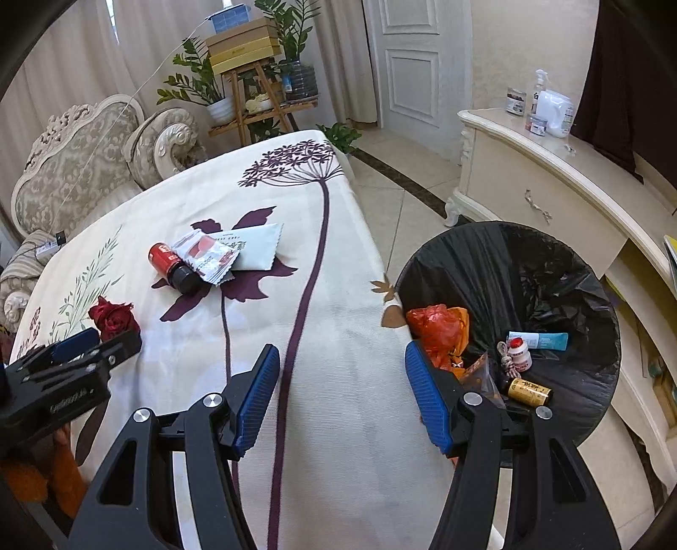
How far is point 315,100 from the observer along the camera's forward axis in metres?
1.01

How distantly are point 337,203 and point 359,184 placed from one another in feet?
4.10

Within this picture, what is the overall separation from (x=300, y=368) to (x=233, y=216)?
0.529 feet

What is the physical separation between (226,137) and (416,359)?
188.3cm

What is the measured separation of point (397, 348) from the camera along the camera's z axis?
0.418ft

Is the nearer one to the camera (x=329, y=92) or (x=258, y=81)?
(x=258, y=81)

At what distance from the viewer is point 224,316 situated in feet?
0.51

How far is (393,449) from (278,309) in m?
0.10

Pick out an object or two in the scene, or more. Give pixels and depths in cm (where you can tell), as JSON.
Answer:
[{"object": "black-lined trash bin", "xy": [584, 271]}, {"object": "teal tube", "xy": [542, 339], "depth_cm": 24.9}, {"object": "small white bottle", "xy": [519, 353], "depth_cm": 24.3}, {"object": "little brown bottle", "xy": [529, 390], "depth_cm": 19.9}, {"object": "cream sideboard", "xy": [550, 203], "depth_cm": 54.5}, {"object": "orange plastic bag", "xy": [440, 328], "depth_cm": 20.2}]

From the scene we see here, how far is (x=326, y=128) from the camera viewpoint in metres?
1.25

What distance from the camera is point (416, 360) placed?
105 millimetres

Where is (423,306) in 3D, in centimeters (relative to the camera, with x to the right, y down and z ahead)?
(8.5, 2.2, 26.1)

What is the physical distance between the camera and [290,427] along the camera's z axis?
0.356ft

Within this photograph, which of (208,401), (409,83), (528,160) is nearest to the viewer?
(208,401)

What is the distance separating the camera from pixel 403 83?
137.3 centimetres

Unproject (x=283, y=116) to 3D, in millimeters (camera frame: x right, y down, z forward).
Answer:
(-280, -800, 1031)

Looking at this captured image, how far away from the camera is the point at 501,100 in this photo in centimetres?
88.9

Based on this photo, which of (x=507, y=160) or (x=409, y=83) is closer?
(x=507, y=160)
